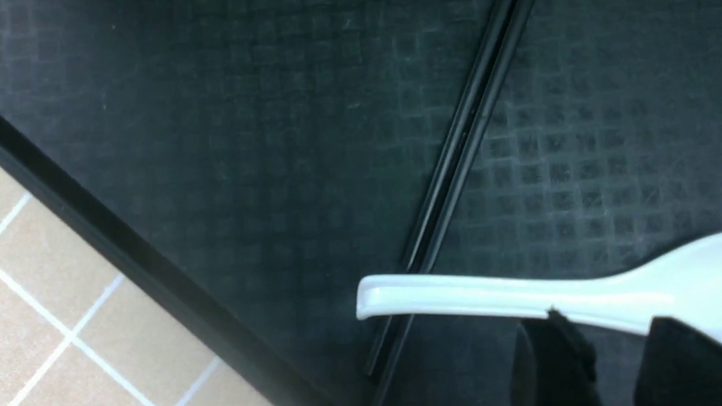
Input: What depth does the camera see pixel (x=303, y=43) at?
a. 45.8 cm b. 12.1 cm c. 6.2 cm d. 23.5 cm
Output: d
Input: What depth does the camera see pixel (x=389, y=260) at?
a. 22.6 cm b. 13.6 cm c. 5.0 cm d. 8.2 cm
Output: a
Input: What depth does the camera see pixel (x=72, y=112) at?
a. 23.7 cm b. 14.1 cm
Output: a
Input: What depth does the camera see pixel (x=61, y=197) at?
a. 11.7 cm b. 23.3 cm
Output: b
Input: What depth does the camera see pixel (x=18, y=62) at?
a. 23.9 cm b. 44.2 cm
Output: a
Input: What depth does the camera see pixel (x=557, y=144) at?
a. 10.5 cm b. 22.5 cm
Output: b
